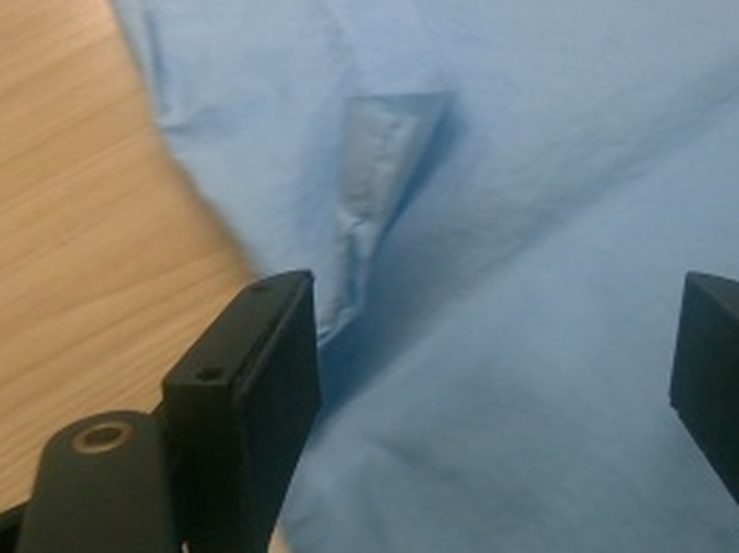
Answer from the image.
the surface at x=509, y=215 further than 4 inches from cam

yes

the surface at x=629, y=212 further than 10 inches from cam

no

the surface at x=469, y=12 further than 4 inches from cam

yes

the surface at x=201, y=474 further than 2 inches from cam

yes

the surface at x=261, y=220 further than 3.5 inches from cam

yes

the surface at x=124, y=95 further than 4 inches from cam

yes

